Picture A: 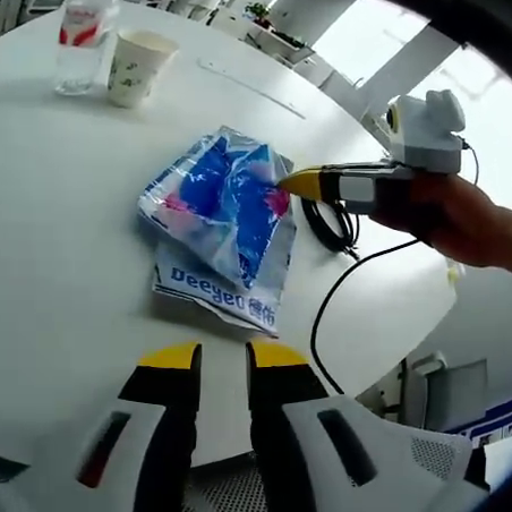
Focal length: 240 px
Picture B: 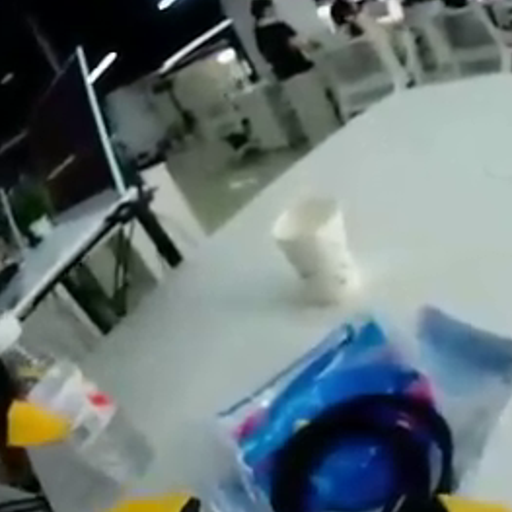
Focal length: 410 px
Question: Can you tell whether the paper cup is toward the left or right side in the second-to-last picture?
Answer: left

